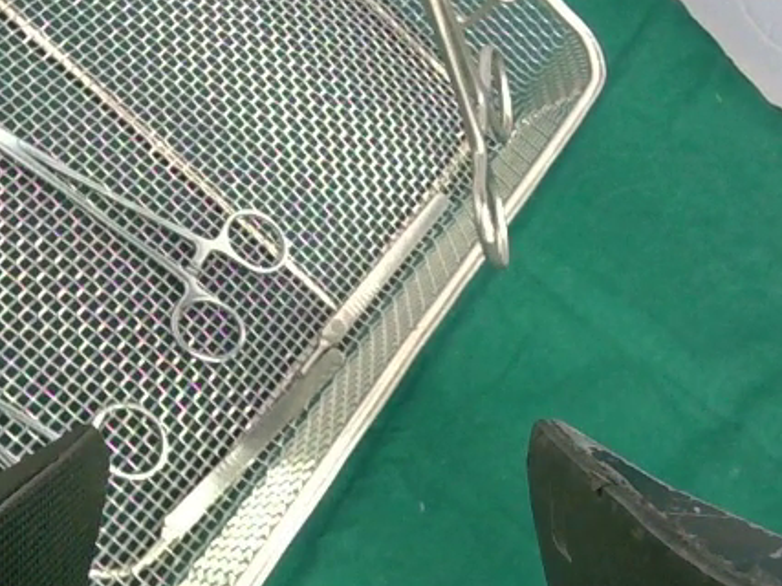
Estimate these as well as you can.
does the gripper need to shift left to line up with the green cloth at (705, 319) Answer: No
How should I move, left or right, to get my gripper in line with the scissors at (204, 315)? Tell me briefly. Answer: From what I can see, left.
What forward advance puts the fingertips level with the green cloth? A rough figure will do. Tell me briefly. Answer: Roughly 22 cm.
